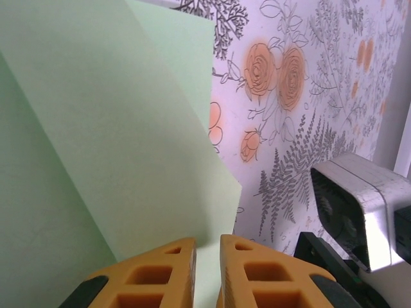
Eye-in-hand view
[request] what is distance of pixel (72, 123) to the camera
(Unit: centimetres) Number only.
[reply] 6.5
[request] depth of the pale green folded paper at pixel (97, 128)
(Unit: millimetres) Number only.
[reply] 69
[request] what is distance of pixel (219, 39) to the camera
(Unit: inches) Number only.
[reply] 4.1
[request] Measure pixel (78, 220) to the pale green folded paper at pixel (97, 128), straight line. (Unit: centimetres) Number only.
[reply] 2.8
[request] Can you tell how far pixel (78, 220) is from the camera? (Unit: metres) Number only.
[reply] 0.074
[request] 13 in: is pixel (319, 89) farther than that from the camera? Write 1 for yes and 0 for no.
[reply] 0
